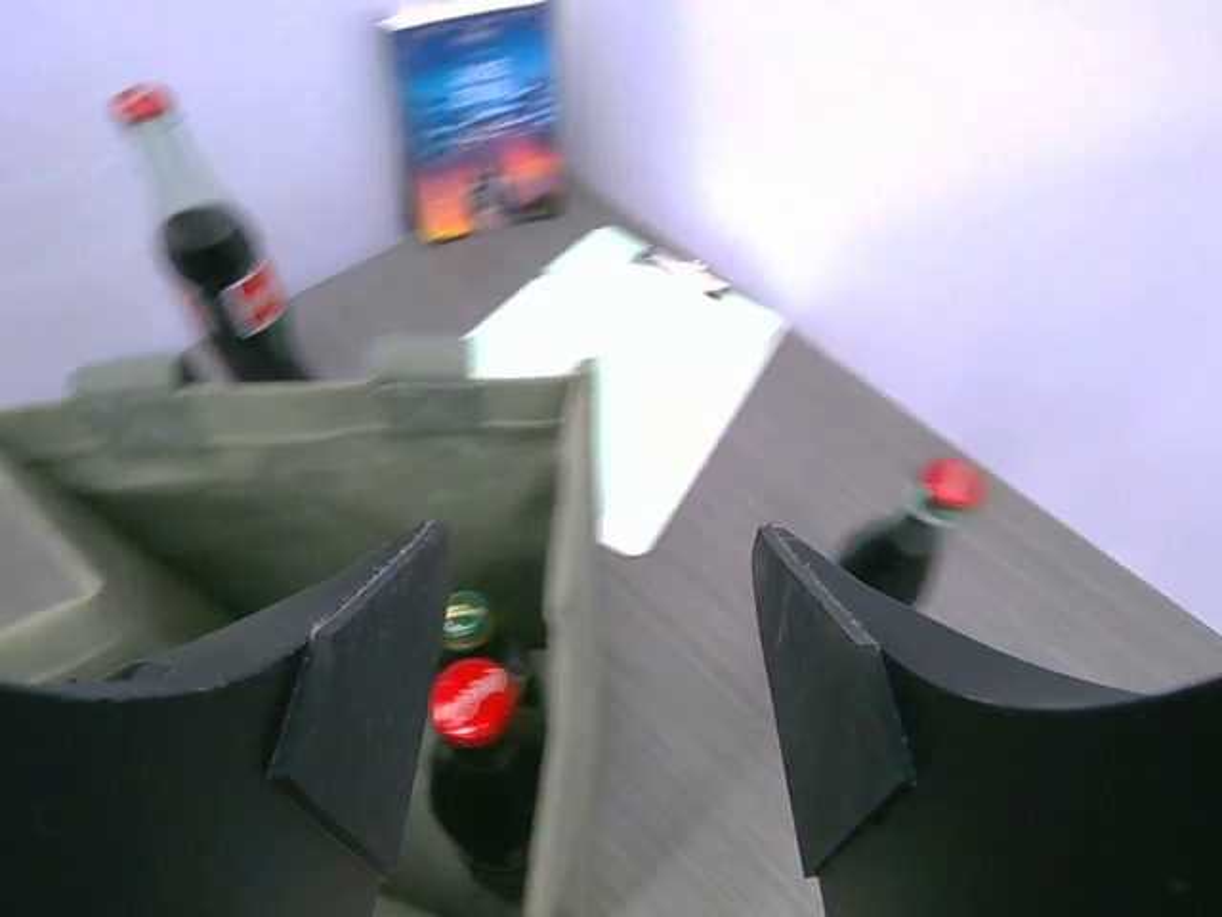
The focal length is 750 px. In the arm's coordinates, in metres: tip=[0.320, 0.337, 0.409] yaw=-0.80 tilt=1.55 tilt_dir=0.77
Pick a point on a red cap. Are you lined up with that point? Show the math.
Red cap: pixel (468, 705)
Spot straight below the gripper: (584, 728)
Offset right in the image ≈ -0.036 m
Offset up in the image ≈ 0.004 m
Image right, in the arm's axes = (cos(yaw), sin(yaw)) = (cos(-0.80), sin(-0.80)) = (0.697, -0.717)
Image up, in the arm's axes = (-sin(yaw), cos(yaw)) = (0.717, 0.697)
Move = offset right × image right + offset up × image up = -0.036 × (0.697, -0.717) + 0.004 × (0.717, 0.697) = (-0.022, 0.029) m
Target = tip + move = (0.320, 0.337) + (-0.022, 0.029) = (0.298, 0.366) m
Distance to move = √((-0.022)² + 0.029²) = 0.036 m
Lined up (within 0.02 m)? 0.036 ≥ 0.02, so no
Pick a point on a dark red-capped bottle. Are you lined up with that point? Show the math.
Dark red-capped bottle: pixel (915, 526)
Spot straight below the gripper: (584, 728)
Offset right in the image ≈ 0.159 m
Offset up in the image ≈ 0.123 m
Image right, in the arm's axes = (cos(yaw), sin(yaw)) = (cos(-0.80), sin(-0.80)) = (0.697, -0.717)
Image up, in the arm's axes = (-sin(yaw), cos(yaw)) = (0.717, 0.697)
Move = offset right × image right + offset up × image up = 0.159 × (0.697, -0.717) + 0.123 × (0.717, 0.697) = (0.199, -0.028) m
Target = tip + move = (0.320, 0.337) + (0.199, -0.028) = (0.519, 0.309) m
Distance to move = √(0.199² + (-0.028)²) = 0.201 m
Lined up (within 0.02 m)? 0.201 ≥ 0.02, so no
